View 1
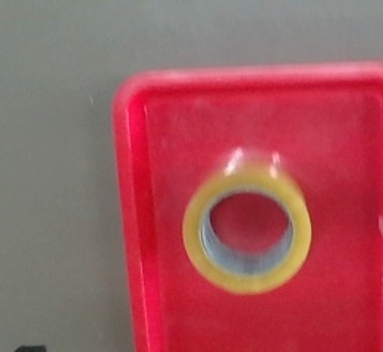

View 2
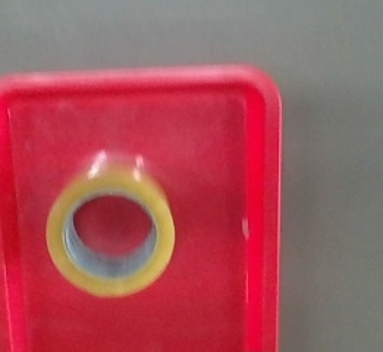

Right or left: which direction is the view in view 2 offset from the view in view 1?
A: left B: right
B
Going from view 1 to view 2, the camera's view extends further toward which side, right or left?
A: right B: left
A
